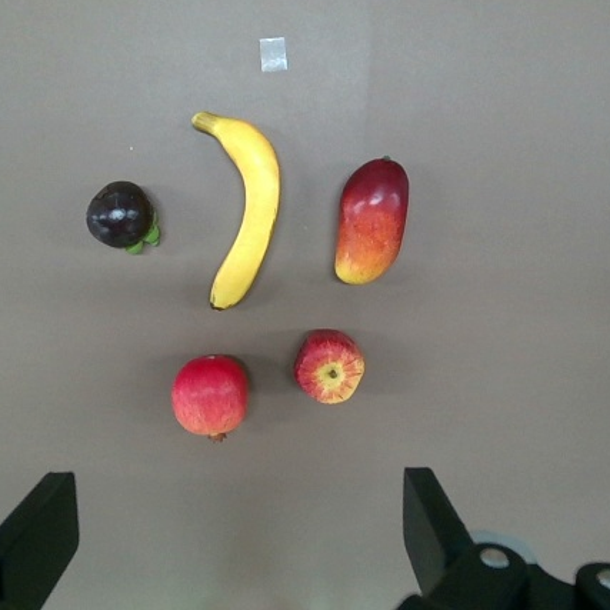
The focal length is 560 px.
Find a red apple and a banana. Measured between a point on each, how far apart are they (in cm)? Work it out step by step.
Red apple: pixel (329, 359), depth ≈ 51.4 cm
Banana: pixel (247, 146), depth ≈ 50.6 cm
Offset across the image ≈ 21.0 cm
Depth offset = 51.4 − 50.6 = 0.8 cm
Total distance = √(offset across the image² + depth offset²) = √(21.0² + 0.8²) = 21.0 cm
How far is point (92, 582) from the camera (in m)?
0.644
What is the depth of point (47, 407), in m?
0.595
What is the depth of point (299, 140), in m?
0.539
